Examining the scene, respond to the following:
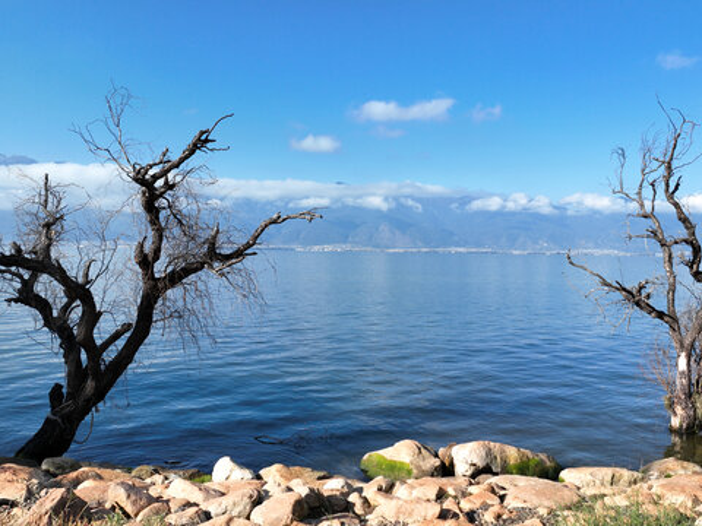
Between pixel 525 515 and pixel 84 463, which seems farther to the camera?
pixel 84 463

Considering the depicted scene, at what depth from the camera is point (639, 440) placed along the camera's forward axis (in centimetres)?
1969

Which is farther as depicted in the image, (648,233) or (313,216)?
(648,233)

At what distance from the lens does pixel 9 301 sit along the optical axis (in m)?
16.5

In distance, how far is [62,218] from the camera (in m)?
16.5

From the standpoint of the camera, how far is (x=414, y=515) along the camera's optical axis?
391 inches

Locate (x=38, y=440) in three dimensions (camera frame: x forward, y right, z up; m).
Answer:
(17.18, -9.72, -5.56)

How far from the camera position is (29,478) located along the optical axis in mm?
12928

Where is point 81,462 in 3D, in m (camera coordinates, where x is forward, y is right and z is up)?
(17.27, -8.49, -6.31)

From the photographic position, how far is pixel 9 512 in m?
9.41

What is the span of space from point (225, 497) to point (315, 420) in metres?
12.2

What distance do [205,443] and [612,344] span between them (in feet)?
111

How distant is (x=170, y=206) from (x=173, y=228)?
802mm

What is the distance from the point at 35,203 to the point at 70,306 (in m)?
3.35

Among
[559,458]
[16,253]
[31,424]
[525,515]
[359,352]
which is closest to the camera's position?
[525,515]

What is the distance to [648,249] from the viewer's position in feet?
64.8

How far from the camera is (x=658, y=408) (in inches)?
936

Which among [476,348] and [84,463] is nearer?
[84,463]

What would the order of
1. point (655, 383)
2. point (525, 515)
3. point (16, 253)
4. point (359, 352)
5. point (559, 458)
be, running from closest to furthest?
point (525, 515) < point (16, 253) < point (559, 458) < point (655, 383) < point (359, 352)

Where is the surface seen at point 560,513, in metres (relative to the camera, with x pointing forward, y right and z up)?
(9.00, 3.68, -4.40)

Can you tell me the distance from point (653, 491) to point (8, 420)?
2385 cm

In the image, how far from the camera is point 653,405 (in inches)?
957

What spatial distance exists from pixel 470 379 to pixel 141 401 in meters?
17.4
